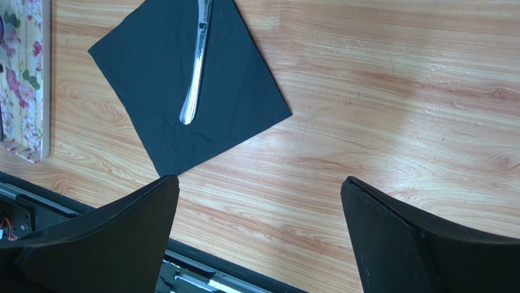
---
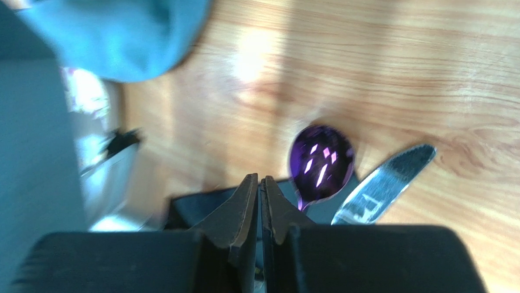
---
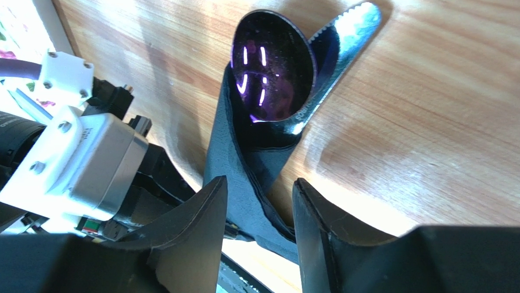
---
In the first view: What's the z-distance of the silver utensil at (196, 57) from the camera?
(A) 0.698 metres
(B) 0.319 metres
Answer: B
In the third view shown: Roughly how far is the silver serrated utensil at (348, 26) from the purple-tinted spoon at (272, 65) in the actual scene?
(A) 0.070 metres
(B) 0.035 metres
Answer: B
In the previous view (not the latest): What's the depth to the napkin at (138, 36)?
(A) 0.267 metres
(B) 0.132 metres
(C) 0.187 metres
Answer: C
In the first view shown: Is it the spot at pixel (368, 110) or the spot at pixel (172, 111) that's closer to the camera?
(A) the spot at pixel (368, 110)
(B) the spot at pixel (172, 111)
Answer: A
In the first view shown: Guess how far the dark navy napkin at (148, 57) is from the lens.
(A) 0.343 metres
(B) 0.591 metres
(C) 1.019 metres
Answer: A
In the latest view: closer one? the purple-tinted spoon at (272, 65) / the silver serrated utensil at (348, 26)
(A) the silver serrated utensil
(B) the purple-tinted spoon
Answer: A
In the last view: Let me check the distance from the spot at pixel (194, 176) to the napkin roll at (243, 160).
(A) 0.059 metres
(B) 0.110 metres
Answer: B
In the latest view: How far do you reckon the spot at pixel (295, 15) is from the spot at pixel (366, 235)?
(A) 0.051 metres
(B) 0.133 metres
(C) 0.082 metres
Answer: C
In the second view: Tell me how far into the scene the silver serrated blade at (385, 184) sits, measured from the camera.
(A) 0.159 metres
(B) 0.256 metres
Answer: A
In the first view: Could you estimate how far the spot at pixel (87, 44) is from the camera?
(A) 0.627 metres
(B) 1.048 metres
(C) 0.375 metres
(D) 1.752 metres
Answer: C
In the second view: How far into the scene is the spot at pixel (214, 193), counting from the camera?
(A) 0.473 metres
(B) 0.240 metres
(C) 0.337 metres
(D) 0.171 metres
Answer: B
